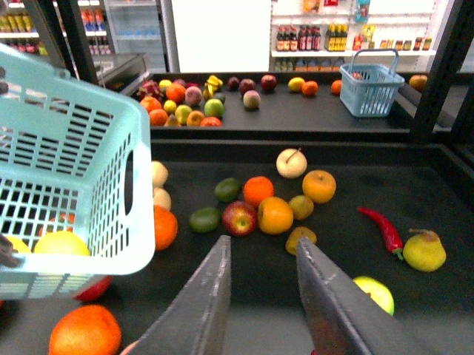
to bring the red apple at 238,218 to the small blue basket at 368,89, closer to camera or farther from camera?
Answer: farther
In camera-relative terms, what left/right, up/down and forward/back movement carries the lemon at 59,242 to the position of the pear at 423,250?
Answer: right: 0.602 meters, then down: 0.050 meters, then forward: 0.163 meters
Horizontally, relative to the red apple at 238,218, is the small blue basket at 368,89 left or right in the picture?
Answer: right
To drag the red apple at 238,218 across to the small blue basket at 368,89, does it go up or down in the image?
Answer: up
